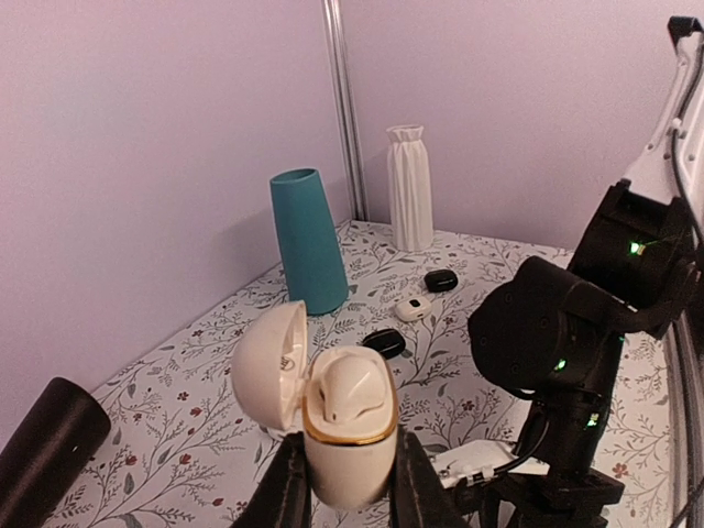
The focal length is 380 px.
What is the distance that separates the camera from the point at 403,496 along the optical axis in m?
0.06

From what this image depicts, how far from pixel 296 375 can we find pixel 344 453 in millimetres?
21

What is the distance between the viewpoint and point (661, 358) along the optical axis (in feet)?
1.19

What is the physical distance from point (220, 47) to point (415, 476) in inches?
26.83

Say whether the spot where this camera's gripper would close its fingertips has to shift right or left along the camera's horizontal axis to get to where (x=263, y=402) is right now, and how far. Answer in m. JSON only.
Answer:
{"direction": "left", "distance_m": 0.018}

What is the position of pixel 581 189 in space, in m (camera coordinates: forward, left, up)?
(0.638, -0.460, 0.137)

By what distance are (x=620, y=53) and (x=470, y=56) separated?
300 mm

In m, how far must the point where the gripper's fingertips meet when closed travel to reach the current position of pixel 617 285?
0.20

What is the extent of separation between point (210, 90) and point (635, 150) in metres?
0.77

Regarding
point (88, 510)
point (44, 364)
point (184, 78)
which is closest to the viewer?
point (88, 510)

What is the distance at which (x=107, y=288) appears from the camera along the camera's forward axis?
47.1cm

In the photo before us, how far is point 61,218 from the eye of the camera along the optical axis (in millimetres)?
400

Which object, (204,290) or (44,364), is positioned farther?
(204,290)

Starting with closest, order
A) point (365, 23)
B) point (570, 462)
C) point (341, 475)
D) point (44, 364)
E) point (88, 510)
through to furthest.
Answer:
point (341, 475) → point (570, 462) → point (88, 510) → point (44, 364) → point (365, 23)

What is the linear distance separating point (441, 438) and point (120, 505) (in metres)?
0.35

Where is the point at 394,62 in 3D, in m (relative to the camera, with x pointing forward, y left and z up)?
(0.746, -0.100, 0.433)

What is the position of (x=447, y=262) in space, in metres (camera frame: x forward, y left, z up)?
(0.679, -0.182, -0.007)

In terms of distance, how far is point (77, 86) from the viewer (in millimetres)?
379

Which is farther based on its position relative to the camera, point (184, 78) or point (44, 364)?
point (184, 78)

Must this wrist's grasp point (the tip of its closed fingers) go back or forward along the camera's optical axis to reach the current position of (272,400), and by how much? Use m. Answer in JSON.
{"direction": "back", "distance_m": 0.021}

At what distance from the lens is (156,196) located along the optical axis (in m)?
0.52

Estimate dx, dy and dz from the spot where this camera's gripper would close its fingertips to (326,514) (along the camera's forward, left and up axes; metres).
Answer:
(0.193, 0.021, -0.180)

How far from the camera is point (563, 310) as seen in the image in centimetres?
16.1

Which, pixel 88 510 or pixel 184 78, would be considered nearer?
pixel 88 510

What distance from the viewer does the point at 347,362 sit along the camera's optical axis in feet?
0.27

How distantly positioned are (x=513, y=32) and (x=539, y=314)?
25.66 inches

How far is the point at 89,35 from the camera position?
1.215 ft
